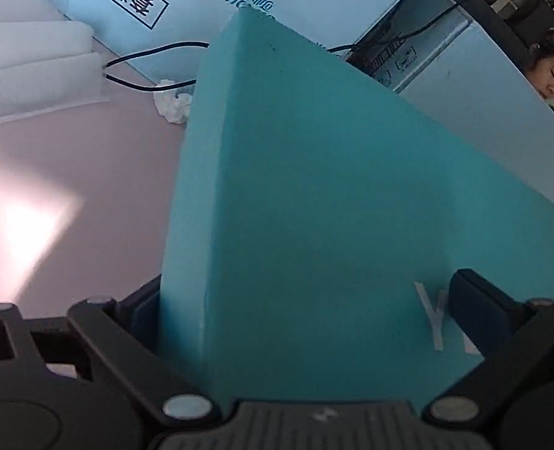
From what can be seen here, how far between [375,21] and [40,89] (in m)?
0.303

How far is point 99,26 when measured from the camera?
0.418m

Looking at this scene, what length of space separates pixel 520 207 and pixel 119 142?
1.036 feet

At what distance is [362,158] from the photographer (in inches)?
5.27

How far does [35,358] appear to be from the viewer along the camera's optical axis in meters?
0.075

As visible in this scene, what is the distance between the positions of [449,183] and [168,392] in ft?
0.413

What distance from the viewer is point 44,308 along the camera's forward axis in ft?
0.812

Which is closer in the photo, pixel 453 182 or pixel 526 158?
pixel 453 182

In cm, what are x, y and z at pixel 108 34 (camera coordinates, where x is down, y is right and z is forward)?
(-19.2, -18.0, 42.3)

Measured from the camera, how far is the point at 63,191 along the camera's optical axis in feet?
1.001

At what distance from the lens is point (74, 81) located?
1.147 ft

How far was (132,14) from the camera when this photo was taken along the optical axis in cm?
40.7

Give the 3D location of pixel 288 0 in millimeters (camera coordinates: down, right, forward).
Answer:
(-206, 7, 383)

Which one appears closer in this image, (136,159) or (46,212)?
(46,212)

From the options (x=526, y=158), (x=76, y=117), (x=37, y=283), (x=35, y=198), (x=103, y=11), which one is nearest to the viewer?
(x=37, y=283)

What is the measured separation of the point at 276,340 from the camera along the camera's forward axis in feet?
0.325

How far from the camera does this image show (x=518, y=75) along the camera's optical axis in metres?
0.410

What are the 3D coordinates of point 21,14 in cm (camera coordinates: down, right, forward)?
(-17.9, -23.7, 33.2)

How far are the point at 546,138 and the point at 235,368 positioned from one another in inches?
20.03

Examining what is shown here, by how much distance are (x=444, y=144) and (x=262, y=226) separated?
0.315 ft

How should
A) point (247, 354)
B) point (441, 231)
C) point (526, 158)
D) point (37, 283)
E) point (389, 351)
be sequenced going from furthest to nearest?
point (526, 158) → point (37, 283) → point (441, 231) → point (389, 351) → point (247, 354)

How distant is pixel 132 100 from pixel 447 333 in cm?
37.6

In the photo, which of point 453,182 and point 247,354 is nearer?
point 247,354
